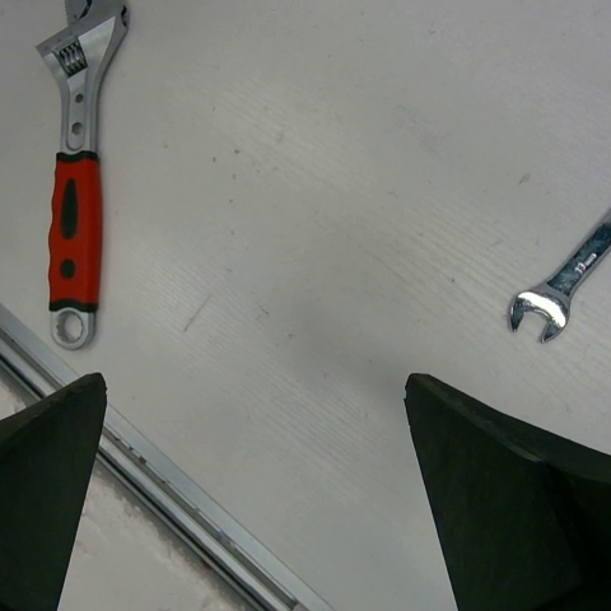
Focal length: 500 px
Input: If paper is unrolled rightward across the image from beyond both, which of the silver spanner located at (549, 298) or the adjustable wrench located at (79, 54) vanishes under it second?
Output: the silver spanner
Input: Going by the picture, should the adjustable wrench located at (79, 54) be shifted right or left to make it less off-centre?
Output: right
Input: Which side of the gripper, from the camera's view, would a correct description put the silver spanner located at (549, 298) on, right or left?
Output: right
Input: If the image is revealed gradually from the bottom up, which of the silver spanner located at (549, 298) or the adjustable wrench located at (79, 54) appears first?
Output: the silver spanner
